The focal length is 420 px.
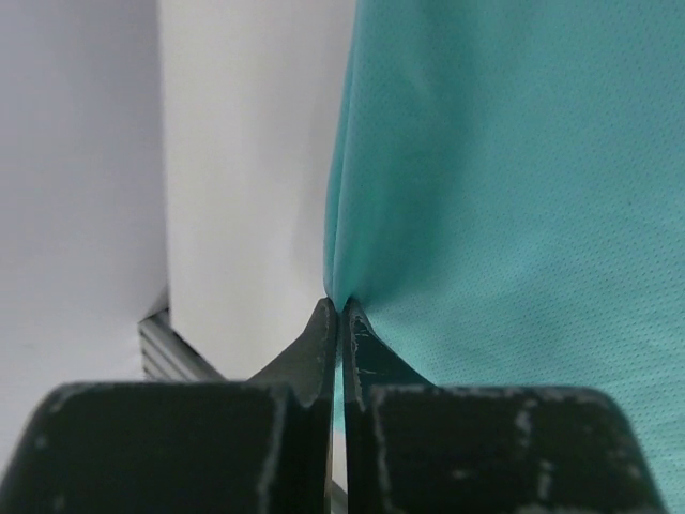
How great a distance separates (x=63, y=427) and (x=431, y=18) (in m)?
0.132

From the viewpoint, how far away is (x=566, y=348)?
138 mm

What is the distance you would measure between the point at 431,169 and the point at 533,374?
0.267 feet

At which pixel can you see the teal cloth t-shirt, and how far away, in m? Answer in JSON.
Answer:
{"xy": [514, 214], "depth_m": 0.136}

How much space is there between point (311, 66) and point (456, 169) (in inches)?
3.31

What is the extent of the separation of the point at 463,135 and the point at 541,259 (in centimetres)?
4.8

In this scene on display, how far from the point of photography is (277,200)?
0.226 metres

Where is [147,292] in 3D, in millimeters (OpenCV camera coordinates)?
(-186, 35, 390)

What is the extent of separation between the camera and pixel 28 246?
0.282m

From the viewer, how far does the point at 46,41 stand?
23.2 centimetres

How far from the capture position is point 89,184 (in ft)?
0.961

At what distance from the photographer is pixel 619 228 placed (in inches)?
4.74

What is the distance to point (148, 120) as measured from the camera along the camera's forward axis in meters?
0.300

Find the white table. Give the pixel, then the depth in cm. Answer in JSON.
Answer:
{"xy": [247, 161], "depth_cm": 22.8}

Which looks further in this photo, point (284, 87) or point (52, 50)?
point (52, 50)

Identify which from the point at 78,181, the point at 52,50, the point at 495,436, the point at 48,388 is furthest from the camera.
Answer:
the point at 48,388

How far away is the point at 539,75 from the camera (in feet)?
0.395

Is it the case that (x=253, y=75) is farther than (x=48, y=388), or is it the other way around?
(x=48, y=388)

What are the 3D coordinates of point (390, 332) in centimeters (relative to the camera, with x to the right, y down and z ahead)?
(1.8, 3.1, 16.6)
